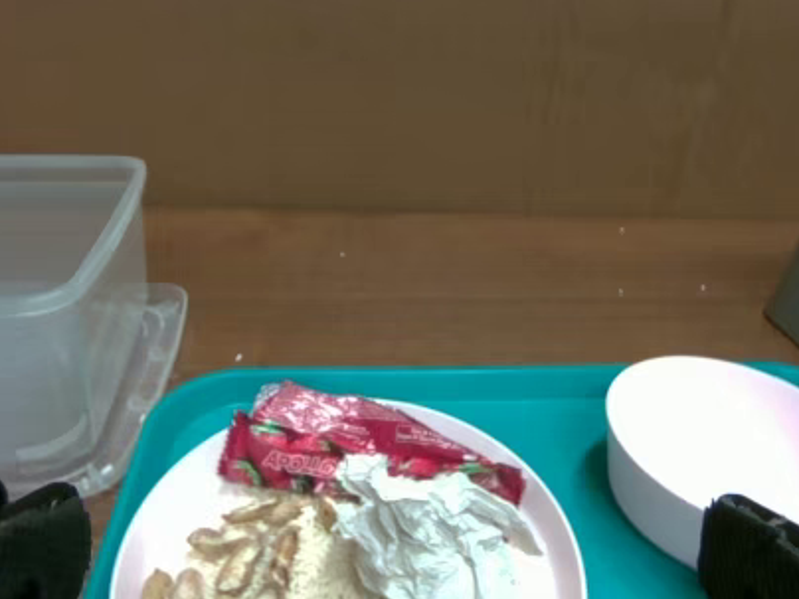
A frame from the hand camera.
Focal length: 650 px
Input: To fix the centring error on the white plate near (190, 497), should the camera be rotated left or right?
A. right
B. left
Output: B
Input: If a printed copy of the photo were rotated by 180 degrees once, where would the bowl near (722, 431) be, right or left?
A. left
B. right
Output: A
